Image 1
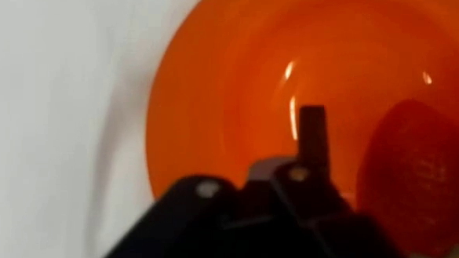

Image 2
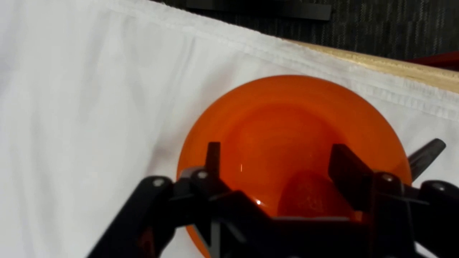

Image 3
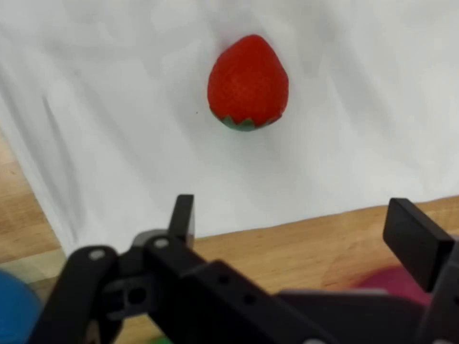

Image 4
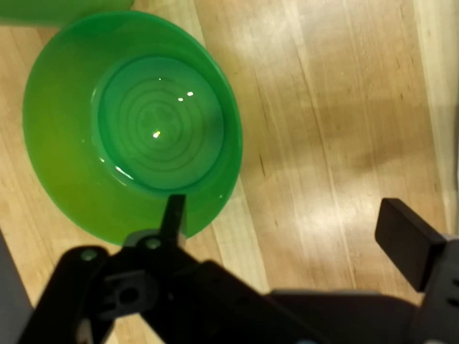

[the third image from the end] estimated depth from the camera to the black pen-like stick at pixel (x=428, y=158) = 17 centimeters
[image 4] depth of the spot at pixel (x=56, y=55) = 18 centimeters
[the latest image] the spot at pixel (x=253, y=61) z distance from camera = 20 centimeters
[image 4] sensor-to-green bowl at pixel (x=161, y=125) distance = 22 centimeters
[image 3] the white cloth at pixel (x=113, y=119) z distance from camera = 22 centimeters
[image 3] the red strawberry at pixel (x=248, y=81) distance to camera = 18 centimeters
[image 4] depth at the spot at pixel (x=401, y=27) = 18 centimeters
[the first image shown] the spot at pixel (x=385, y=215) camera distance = 17 centimeters
